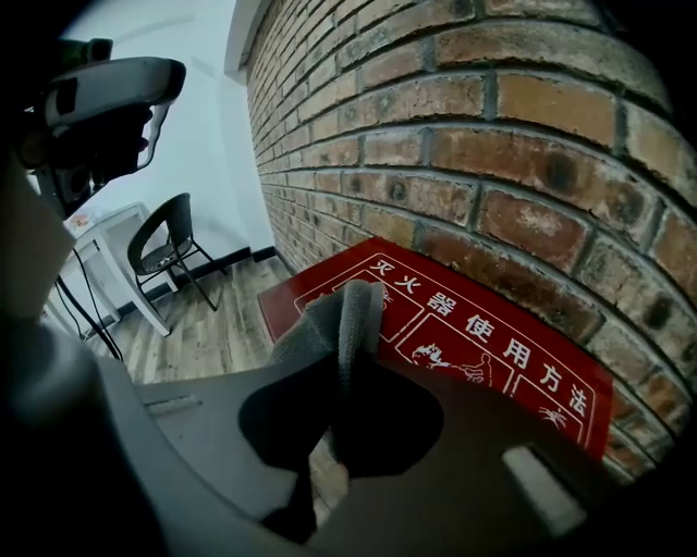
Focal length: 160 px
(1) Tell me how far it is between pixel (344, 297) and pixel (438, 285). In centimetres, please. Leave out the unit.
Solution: 10.7
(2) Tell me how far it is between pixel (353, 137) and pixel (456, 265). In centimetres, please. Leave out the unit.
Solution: 26.1
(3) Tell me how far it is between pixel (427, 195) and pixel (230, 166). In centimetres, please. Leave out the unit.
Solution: 128.0
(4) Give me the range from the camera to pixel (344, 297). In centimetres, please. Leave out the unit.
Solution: 10.6
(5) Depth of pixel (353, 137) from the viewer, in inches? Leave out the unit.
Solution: 9.2
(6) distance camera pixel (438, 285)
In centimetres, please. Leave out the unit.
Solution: 15.6
